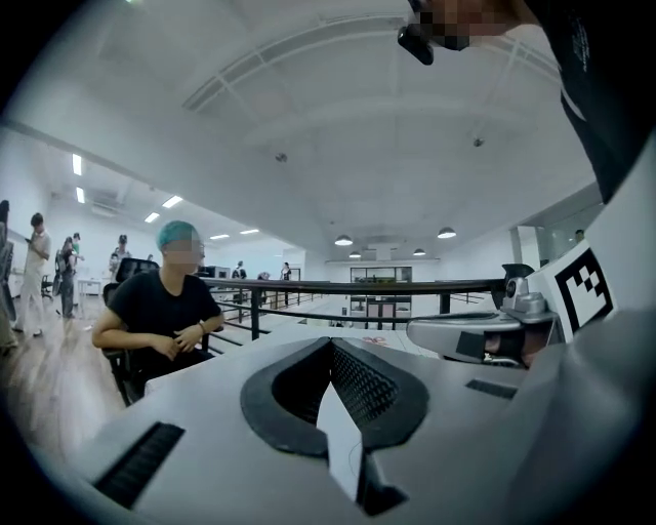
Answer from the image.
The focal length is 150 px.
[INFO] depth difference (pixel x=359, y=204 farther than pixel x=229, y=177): 7 feet
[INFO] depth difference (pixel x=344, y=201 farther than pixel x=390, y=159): 5 feet
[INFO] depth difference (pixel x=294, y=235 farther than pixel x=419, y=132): 8 feet
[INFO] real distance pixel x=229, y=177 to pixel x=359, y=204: 11 feet
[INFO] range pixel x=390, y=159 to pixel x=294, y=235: 11 feet
